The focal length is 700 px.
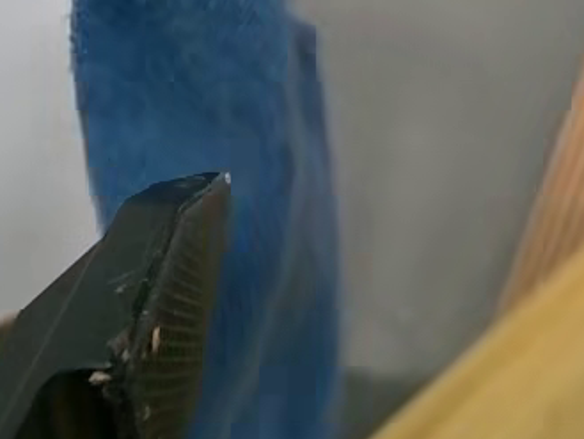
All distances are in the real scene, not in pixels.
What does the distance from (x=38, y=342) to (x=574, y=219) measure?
381 mm

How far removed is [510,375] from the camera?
0.933 feet

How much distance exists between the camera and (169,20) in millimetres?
113

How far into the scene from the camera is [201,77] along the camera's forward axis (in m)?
0.117

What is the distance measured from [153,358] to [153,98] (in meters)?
0.061

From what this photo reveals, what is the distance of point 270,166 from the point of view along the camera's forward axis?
4.93 inches

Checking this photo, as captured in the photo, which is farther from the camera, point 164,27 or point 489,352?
point 489,352

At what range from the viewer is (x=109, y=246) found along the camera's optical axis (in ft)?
0.251

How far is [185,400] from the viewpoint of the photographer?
8.1 centimetres

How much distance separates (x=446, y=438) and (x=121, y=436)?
0.706ft

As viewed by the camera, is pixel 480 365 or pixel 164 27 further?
pixel 480 365

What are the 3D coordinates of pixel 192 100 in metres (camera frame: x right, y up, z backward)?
(-0.017, 0.020, -0.119)

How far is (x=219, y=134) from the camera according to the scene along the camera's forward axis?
0.121 metres

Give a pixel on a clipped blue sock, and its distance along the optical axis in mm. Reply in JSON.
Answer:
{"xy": [203, 96], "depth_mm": 119}

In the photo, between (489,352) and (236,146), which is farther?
(489,352)

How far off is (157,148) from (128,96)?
10 millimetres

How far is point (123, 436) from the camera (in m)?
0.066

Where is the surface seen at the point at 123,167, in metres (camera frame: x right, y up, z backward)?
(-0.026, 0.008, -0.112)
